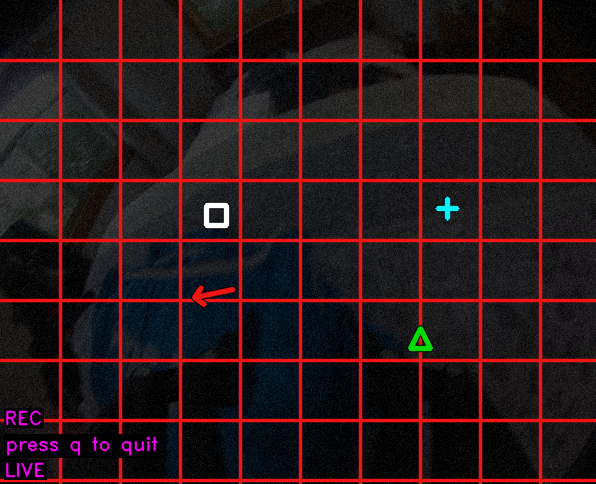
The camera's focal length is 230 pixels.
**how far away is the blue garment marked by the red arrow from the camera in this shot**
190 mm

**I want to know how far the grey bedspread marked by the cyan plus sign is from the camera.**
172 mm

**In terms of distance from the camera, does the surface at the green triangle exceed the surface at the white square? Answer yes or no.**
no

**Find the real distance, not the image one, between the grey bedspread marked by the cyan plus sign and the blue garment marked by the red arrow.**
243 mm

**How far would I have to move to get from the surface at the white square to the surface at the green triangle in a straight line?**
293 mm

